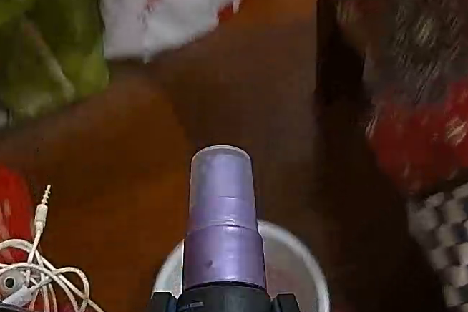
How wide is the purple cap, so I know how far to open the claw? Reply in plain English.
19 millimeters wide.
